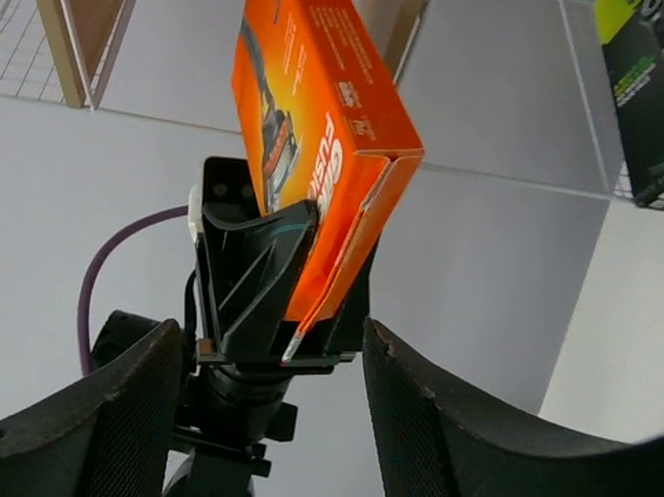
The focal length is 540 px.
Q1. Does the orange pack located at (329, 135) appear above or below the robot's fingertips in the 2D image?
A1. above

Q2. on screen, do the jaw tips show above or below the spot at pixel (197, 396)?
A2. above

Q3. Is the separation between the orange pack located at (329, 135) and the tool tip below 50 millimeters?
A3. no

